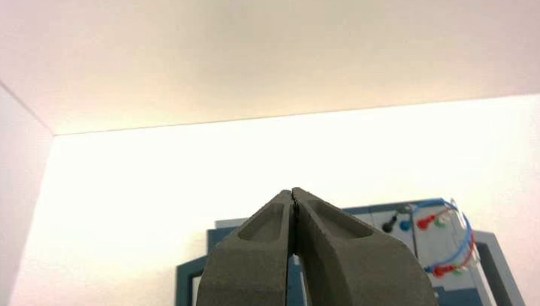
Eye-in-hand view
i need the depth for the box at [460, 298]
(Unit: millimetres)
About 367 millimetres from the camera.
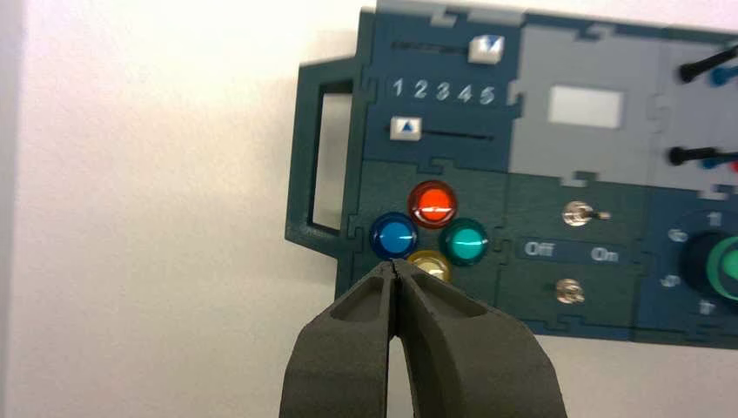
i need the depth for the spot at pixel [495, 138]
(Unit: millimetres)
About 253 millimetres from the camera.
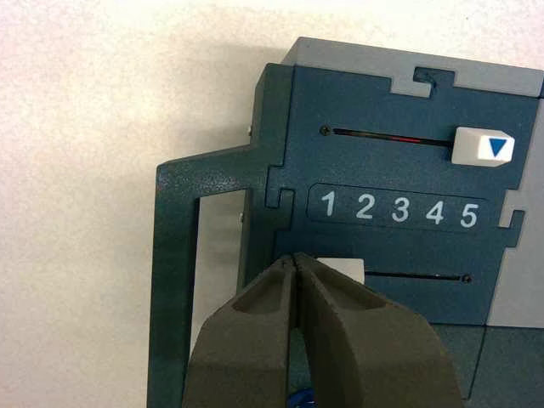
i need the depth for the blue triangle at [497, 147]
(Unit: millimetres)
About 132 millimetres from the camera.
